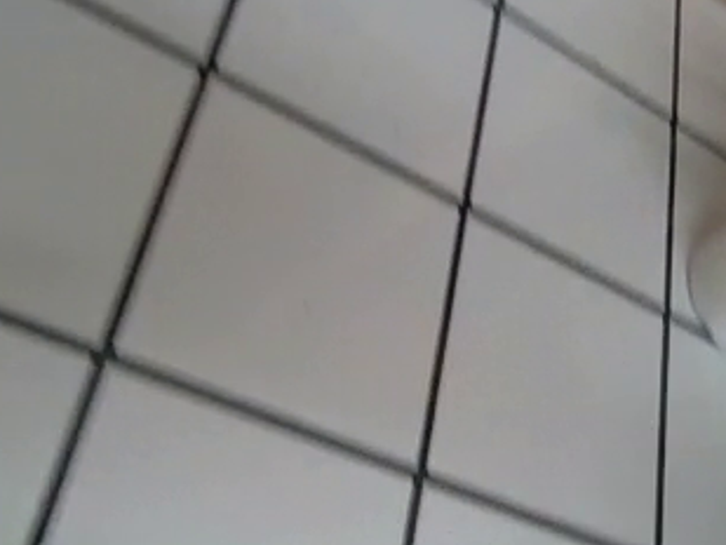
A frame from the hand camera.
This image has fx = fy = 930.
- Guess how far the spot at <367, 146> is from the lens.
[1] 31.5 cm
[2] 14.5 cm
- [1]
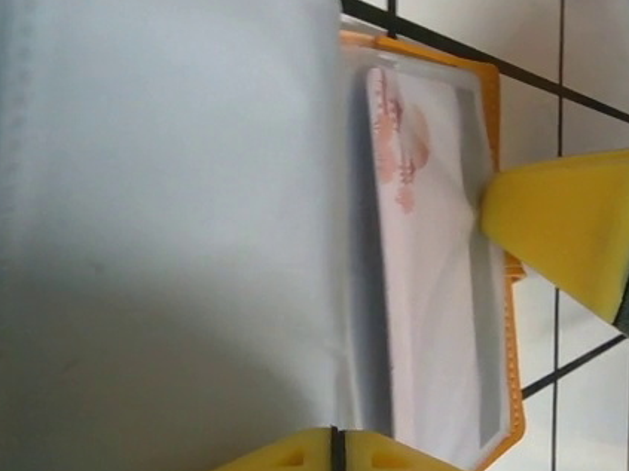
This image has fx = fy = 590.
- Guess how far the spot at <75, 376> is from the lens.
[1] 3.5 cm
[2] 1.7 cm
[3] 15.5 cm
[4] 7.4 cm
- [4]
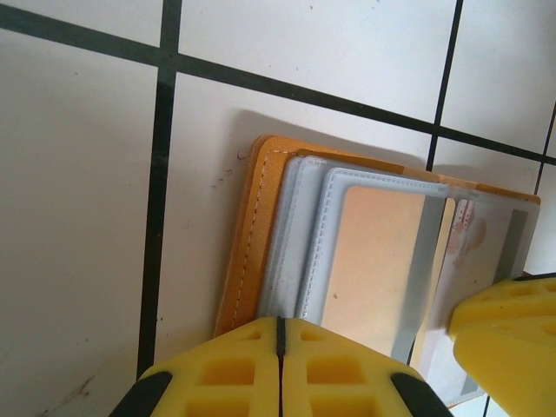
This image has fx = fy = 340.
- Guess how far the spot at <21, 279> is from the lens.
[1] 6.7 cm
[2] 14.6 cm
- [1]
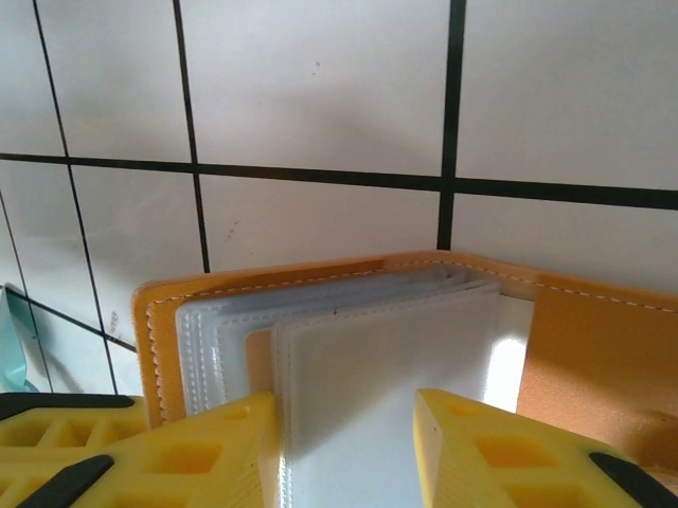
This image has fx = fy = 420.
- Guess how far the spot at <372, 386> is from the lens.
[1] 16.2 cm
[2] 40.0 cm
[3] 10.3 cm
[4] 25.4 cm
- [3]
